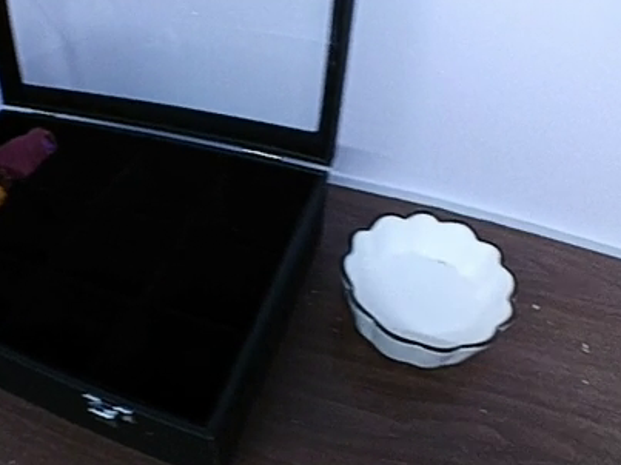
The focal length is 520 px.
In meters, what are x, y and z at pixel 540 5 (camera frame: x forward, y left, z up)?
(0.383, -0.194, 0.191)

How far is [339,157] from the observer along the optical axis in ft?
1.780

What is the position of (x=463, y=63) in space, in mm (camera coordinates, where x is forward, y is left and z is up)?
(439, -137, 151)

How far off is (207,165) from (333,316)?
0.167m

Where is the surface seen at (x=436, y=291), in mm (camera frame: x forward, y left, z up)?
(426, -106, -48)

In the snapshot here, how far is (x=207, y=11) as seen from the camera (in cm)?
40.6

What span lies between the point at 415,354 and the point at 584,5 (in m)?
0.320

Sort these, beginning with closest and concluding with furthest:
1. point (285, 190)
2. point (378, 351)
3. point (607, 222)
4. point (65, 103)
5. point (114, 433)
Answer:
1. point (114, 433)
2. point (378, 351)
3. point (285, 190)
4. point (65, 103)
5. point (607, 222)

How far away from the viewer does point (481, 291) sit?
16.49 inches

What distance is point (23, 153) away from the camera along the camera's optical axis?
440 mm

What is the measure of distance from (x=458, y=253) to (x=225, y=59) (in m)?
0.259

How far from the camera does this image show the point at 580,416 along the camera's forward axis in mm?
362

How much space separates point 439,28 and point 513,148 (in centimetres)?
13.9

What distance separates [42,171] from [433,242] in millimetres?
360

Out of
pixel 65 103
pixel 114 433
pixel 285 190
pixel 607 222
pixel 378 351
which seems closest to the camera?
pixel 114 433

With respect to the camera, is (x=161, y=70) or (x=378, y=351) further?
(x=161, y=70)

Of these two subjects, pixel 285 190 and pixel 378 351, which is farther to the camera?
pixel 285 190

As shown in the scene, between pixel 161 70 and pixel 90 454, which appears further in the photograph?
pixel 161 70

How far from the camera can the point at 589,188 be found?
48.4 centimetres

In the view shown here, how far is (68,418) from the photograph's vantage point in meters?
0.320

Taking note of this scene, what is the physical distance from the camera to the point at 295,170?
424 millimetres

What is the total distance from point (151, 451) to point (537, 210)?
0.436 meters

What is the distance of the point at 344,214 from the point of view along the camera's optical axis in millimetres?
506
